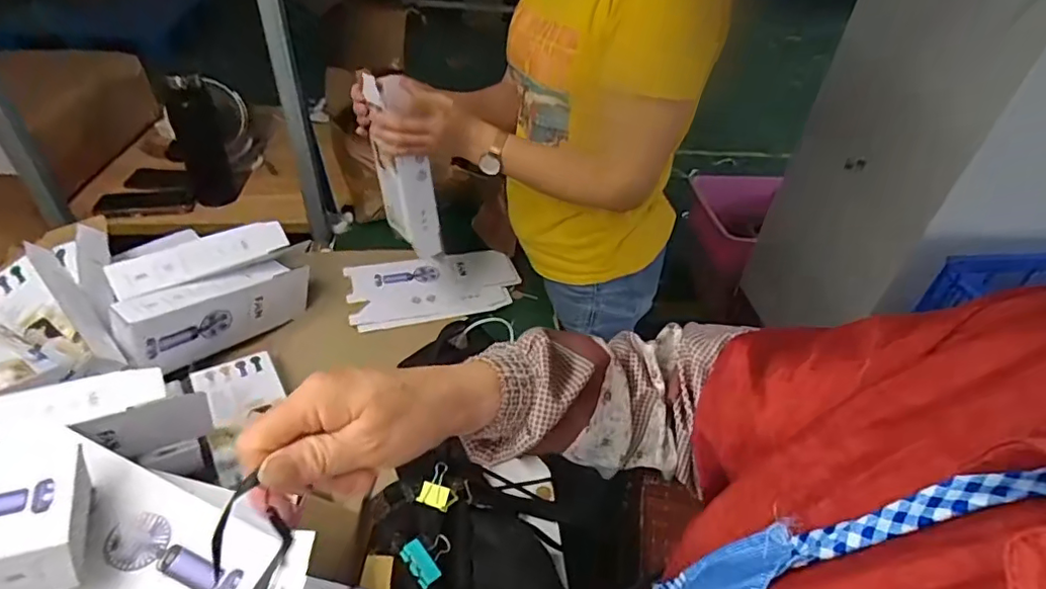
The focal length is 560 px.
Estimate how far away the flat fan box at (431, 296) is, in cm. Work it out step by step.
Endpoints: (347, 301), (521, 279)
True span: about 30.5 cm
Span in the image = sqrt((521 - 347)^2 + (301 - 279)^2) = 175 px
Distance = focal length * true span / span in the image = 560 * 30.5 / 175 = 97.6 cm
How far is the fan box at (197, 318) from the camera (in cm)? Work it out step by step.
Endpoints: (116, 343), (308, 290)
True span: about 28.5 cm
Span in the image = sqrt((308 - 116)^2 + (343 - 290)^2) = 199 px
Distance = focal length * true span / span in the image = 560 * 28.5 / 199 = 80.2 cm
